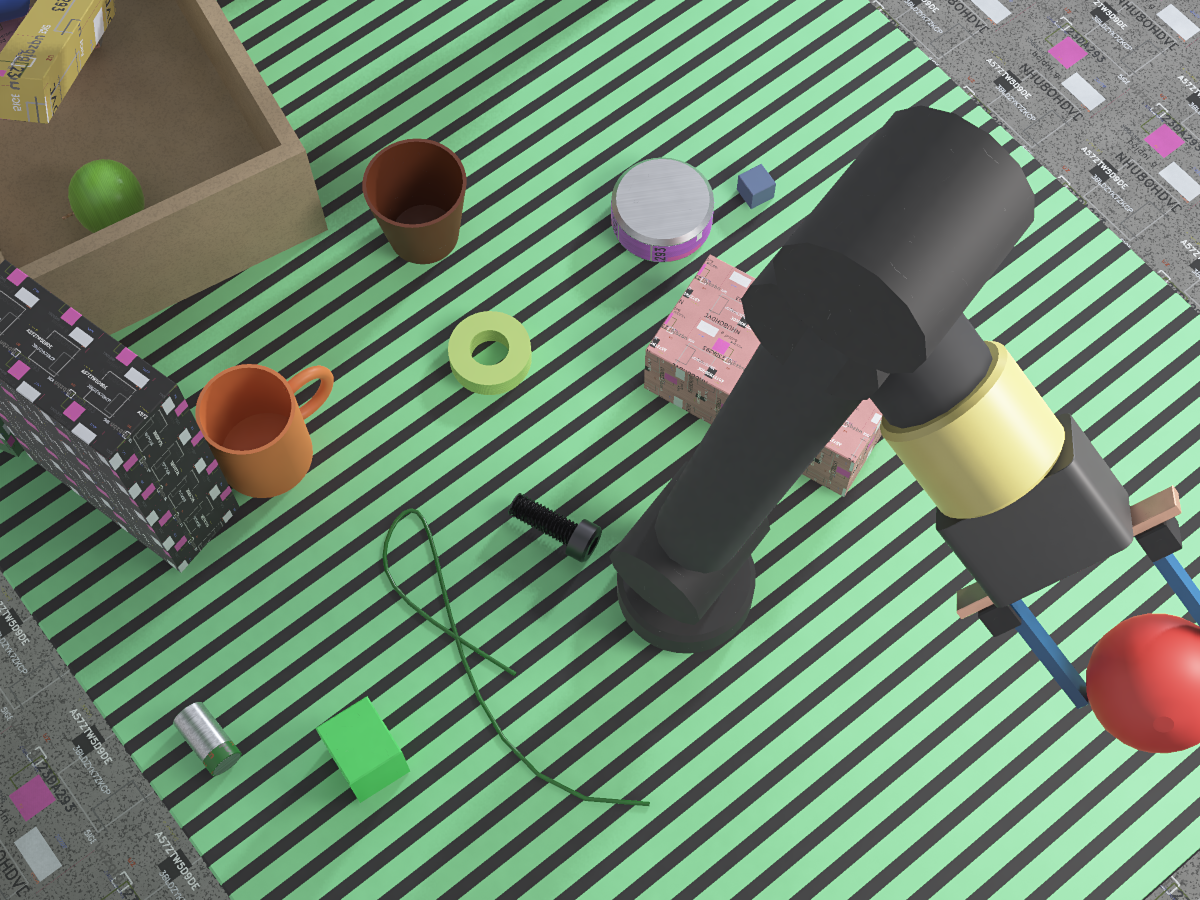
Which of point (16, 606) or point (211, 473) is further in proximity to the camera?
point (16, 606)

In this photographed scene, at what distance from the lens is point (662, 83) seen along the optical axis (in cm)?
156.5

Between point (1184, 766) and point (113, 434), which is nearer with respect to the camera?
point (113, 434)

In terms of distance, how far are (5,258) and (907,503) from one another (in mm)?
769

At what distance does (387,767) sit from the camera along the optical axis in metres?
1.278

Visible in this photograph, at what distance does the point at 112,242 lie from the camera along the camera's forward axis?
1367mm

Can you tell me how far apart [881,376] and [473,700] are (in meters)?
0.592

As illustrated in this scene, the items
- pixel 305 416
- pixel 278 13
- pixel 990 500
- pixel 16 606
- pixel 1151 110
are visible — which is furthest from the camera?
pixel 1151 110

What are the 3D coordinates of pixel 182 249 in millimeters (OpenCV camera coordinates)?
(-331, -159, 1422)

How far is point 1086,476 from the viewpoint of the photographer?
879 millimetres

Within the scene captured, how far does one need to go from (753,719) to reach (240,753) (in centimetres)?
37.9

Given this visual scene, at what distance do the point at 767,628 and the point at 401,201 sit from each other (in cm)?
47.1

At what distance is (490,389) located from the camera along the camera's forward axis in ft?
4.708

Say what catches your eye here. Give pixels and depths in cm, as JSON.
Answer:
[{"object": "bolt", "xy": [558, 527], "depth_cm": 137.4}, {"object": "cup", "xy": [417, 197], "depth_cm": 150.4}]

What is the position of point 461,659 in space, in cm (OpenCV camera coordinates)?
(-10.5, 15.8, 135.4)

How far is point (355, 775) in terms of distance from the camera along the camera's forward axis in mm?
1261

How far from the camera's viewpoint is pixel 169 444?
1245 millimetres

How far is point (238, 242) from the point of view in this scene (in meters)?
1.455
